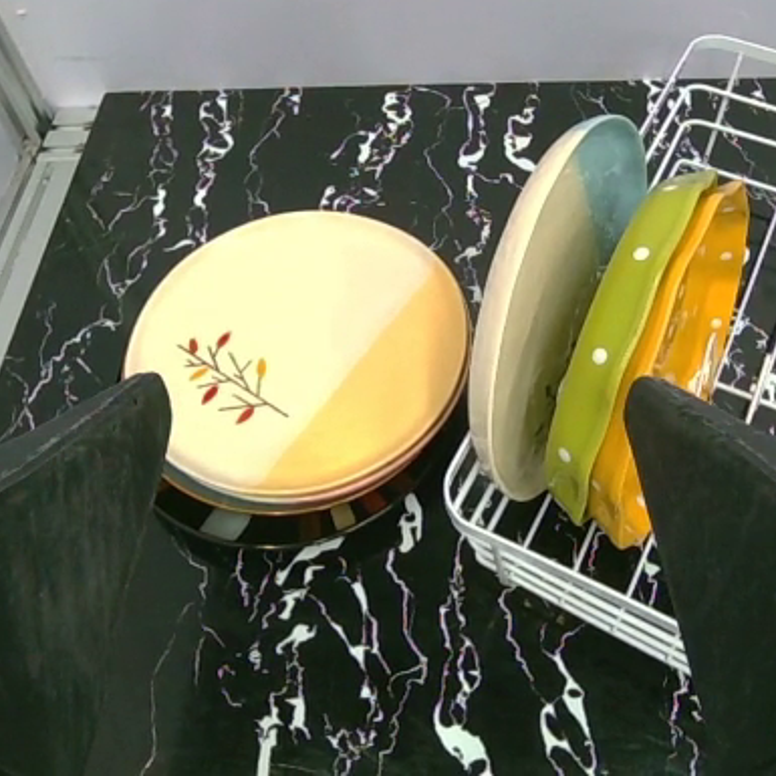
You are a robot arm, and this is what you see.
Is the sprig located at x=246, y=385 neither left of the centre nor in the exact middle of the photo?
no
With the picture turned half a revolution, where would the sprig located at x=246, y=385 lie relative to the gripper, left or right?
right
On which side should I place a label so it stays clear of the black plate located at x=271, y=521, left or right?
right
